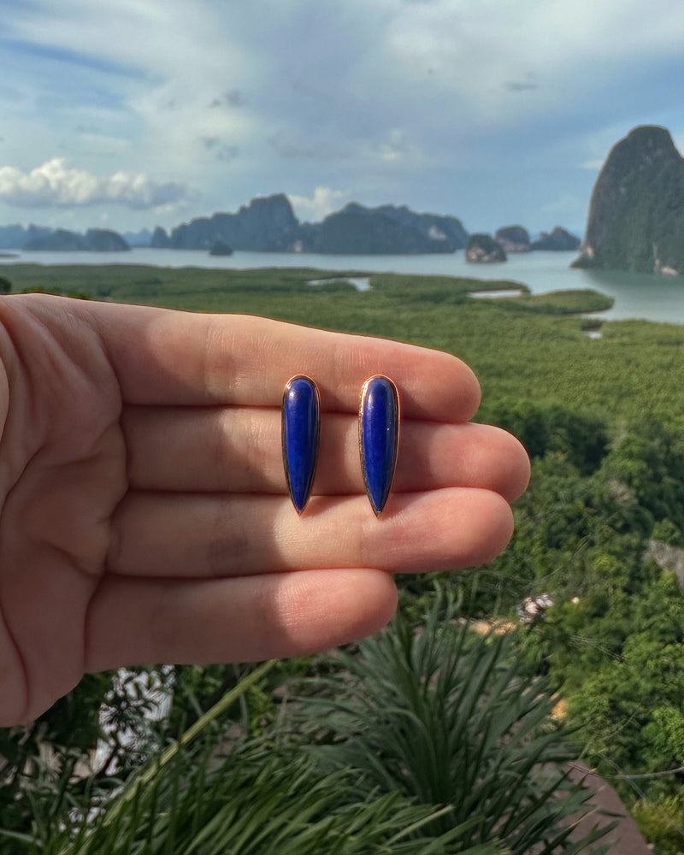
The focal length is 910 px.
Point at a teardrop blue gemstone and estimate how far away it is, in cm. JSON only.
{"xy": [301, 438], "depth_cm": 17.6}
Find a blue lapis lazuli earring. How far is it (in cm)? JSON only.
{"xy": [379, 438], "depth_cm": 17.2}
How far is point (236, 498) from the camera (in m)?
0.187
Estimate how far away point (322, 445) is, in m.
0.184
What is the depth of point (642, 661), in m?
0.222
